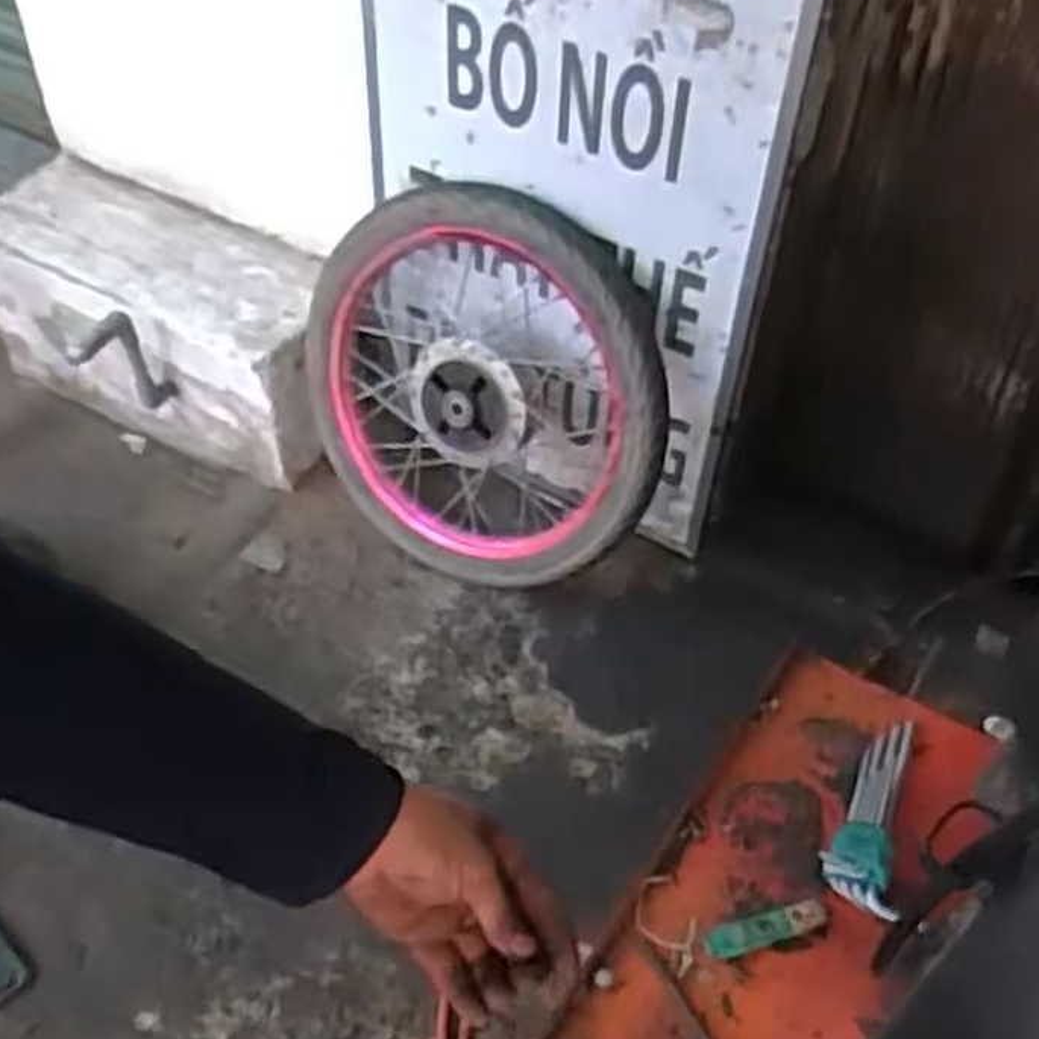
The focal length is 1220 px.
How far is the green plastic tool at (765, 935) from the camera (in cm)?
100.4
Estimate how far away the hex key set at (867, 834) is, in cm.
106.4
